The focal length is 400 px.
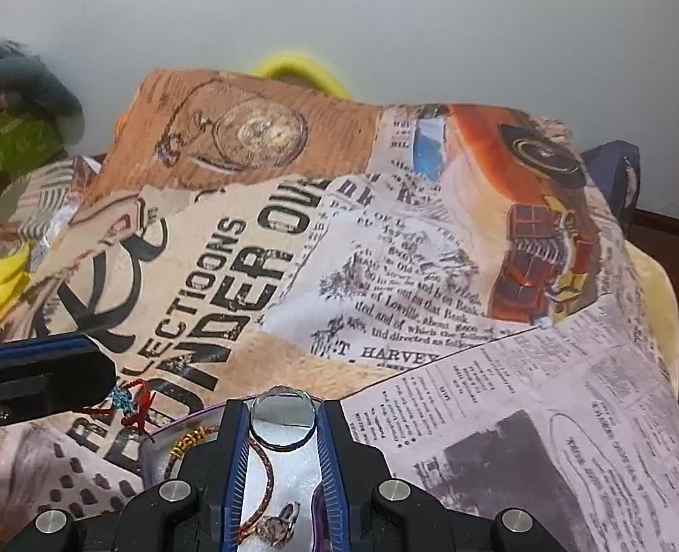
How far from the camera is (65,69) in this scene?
1.199 meters

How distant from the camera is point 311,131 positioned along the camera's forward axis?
0.531 meters

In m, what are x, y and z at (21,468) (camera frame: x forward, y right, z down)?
(0.145, -0.164, 0.100)

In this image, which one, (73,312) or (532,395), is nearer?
(532,395)

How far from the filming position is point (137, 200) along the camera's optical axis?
1.455ft

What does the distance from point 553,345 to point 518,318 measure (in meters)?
0.037

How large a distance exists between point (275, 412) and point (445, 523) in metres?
0.134

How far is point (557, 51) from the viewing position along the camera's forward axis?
1047 millimetres

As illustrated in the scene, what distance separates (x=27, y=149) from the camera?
1.178 metres

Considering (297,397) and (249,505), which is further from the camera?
(297,397)

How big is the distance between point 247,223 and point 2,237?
83.5 centimetres

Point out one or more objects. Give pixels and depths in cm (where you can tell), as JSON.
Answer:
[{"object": "newspaper-print bedspread", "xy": [518, 406], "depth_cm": 20.5}, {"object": "small red-and-teal thread bracelet", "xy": [133, 401]}, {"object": "beaded chain", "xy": [269, 472]}, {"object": "earring", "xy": [280, 526], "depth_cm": 14.1}, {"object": "thin clear bangle", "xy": [283, 414]}]

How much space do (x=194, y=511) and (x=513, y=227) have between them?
1.348 feet

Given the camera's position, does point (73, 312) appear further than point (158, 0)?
No

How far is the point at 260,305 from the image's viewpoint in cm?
26.2

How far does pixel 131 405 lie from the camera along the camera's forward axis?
198mm

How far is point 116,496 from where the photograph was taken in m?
0.159

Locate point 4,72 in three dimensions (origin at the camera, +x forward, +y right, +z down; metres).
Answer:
(0.948, -1.153, -0.796)
